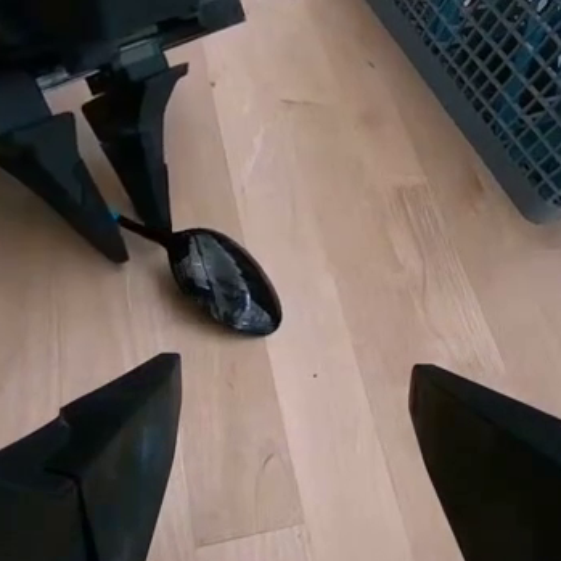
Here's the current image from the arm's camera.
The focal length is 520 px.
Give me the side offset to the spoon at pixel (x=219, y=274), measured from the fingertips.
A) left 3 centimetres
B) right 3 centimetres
A
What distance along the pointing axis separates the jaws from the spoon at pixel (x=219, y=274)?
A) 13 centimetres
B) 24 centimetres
A
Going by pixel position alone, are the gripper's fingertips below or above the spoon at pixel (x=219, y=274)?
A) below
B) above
A
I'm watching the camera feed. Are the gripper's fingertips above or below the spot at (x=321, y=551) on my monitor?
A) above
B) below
A
